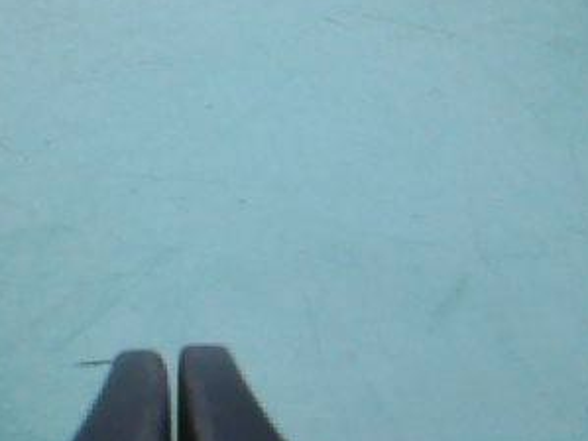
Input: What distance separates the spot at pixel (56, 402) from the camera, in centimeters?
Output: 24.7 centimeters
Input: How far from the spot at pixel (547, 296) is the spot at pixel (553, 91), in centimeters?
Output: 7.0 centimeters
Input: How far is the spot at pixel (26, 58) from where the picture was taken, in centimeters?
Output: 29.2 centimeters
